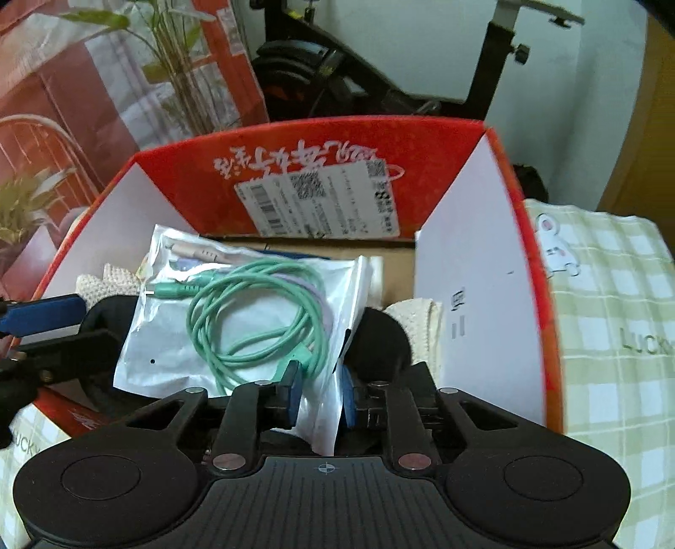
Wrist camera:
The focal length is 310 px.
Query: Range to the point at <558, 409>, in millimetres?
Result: Somewhere near 75 millimetres.
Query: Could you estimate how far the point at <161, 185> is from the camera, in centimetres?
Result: Roughly 26.6 centimetres from the viewpoint.
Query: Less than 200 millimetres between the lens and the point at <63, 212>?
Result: No.
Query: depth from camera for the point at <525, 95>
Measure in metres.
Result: About 0.692 metres from the camera.
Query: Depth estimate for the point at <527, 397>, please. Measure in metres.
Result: About 0.090 metres.
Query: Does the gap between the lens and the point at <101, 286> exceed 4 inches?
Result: Yes.
